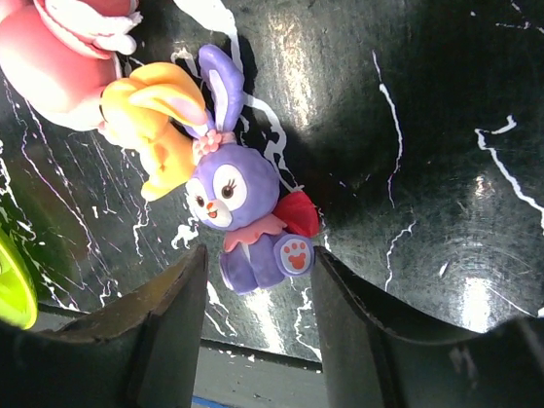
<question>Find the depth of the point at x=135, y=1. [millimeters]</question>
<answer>The depth is 134 mm.</answer>
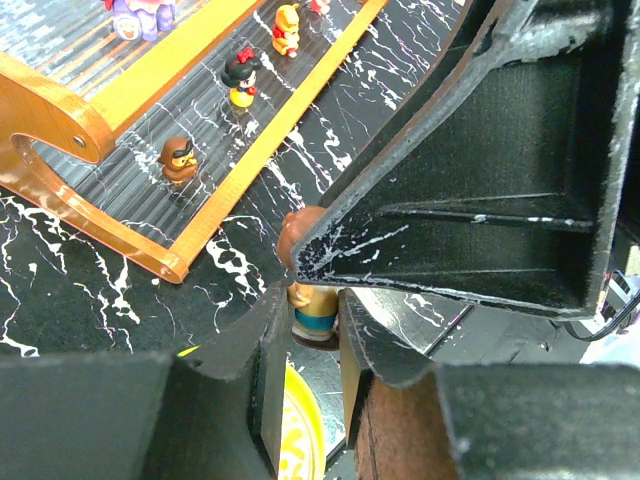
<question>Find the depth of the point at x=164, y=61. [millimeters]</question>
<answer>The depth is 214 mm.</answer>
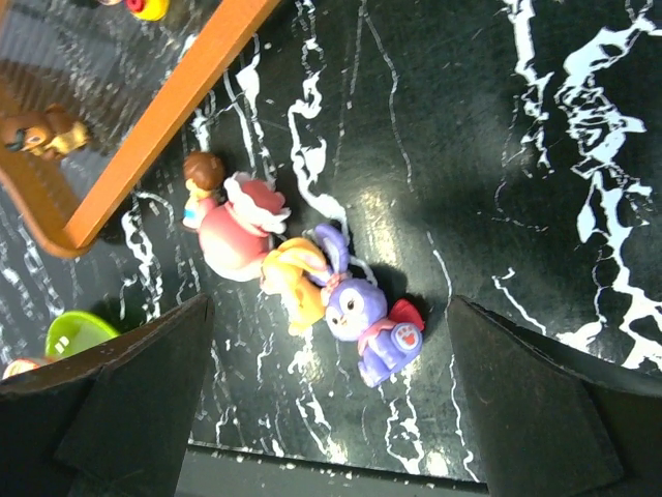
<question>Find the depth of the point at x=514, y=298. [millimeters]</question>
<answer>The depth is 197 mm.</answer>
